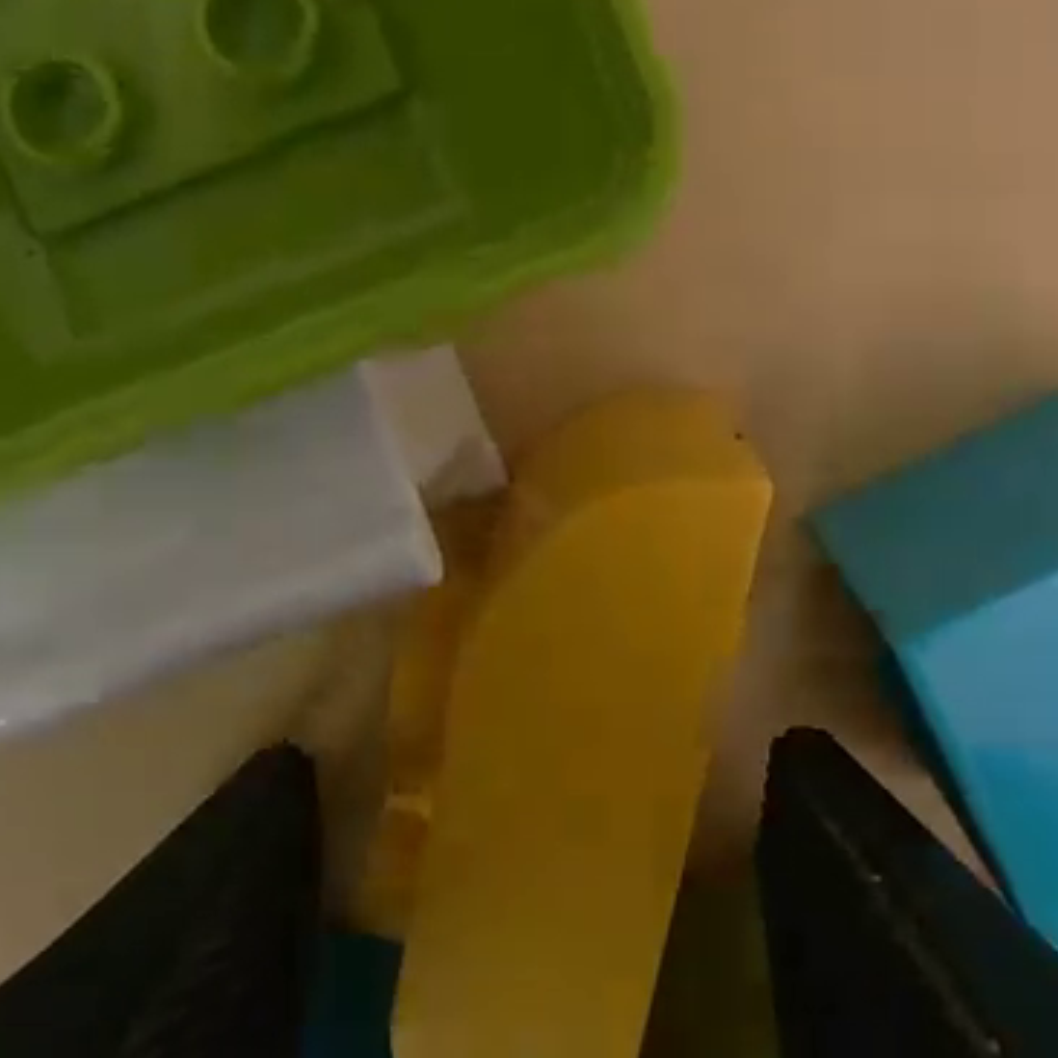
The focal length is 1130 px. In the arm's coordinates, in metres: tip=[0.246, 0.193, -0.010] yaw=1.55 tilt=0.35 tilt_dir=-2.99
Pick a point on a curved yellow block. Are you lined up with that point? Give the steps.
Curved yellow block: pixel (588, 698)
Going straight down, the gripper lands at: (545, 799)
Gap right in the image ≈ 0.004 m
Gap up in the image ≈ 0.013 m
Image right, in the arm's axes = (cos(yaw), sin(yaw)) = (cos(1.55), sin(1.55)) = (0.021, 1.000)
Image up, in the arm's axes = (-sin(yaw), cos(yaw)) = (-1.000, 0.021)
Move = gap right · image right + gap up · image up = 0.004 · (0.021, 1.000) + 0.013 · (-1.000, 0.021) = (-0.013, 0.004) m
Target = tip + move = (0.246, 0.193) + (-0.013, 0.004) = (0.233, 0.197) m
Distance to move = √((-0.013)² + 0.004²) = 0.014 m
Lined up (within 0.02 m)? 0.014 < 0.02, so yes
